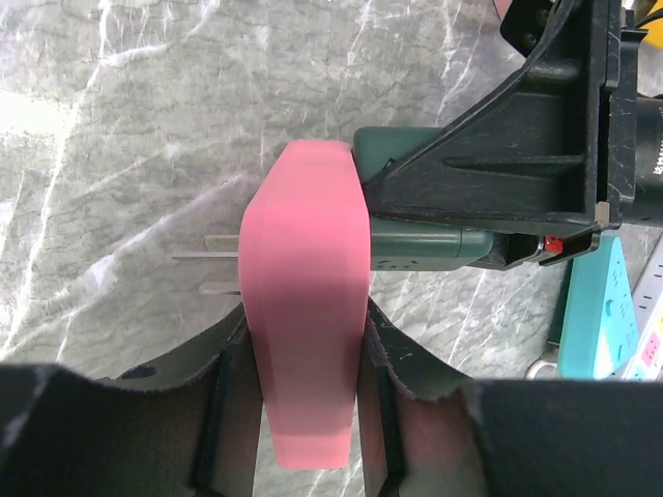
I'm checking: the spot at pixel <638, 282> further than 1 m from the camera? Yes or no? No
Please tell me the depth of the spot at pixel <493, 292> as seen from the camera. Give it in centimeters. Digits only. 33.6
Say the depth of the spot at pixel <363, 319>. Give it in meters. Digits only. 0.102
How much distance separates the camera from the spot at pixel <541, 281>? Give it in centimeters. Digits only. 36.8
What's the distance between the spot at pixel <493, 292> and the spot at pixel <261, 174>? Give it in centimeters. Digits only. 22.2
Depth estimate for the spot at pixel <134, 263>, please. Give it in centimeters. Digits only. 19.4
